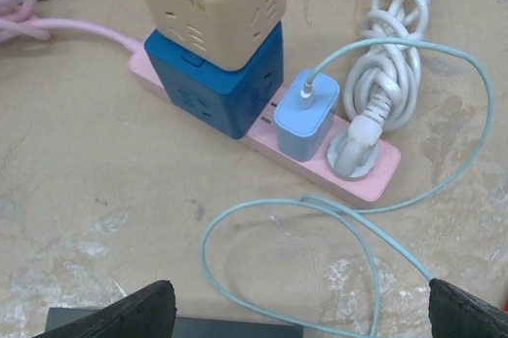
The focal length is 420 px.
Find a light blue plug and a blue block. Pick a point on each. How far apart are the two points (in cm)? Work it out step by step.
Light blue plug: at (303, 124), depth: about 24.4 cm
Blue block: at (222, 96), depth: about 23.2 cm
Offset across the image: about 4.6 cm
Depth offset = 24.4 - 23.2 = 1.2 cm
Distance = sqrt(offset across the image^2 + depth offset^2) = sqrt(4.6^2 + 1.2^2) = 4.8 cm
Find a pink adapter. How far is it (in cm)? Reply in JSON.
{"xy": [361, 192], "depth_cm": 28.0}
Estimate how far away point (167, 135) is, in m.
0.314
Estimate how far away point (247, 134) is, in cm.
28.7
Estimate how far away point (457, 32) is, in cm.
34.2
